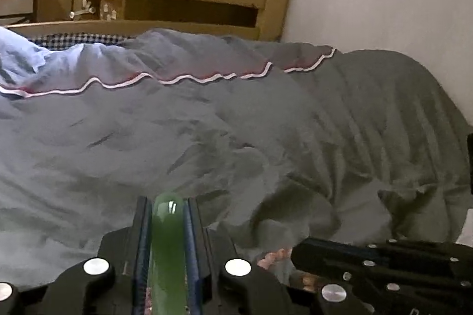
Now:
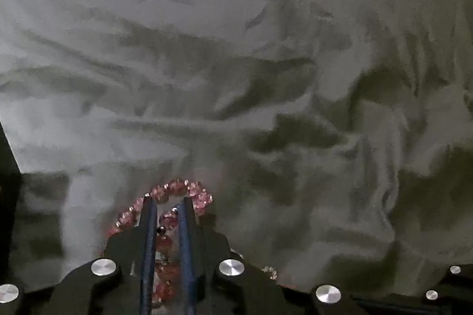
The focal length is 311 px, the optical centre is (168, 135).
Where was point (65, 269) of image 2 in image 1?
out of view
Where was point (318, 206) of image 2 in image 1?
hidden
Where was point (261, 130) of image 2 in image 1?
hidden
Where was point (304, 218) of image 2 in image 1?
out of view
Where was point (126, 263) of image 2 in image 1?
on the gripper
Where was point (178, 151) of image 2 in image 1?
hidden
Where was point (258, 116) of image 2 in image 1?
hidden
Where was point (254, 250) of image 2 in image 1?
out of view
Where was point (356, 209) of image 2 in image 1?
hidden
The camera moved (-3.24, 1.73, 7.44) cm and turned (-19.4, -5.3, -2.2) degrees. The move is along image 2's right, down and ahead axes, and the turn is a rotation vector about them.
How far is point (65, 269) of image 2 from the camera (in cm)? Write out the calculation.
In image 1: out of view, so can't triangulate
Estimated depth ≈ 12.8 cm
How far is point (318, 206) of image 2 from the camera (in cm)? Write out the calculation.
In image 1: hidden, so can't triangulate
Estimated depth ≈ 15.9 cm
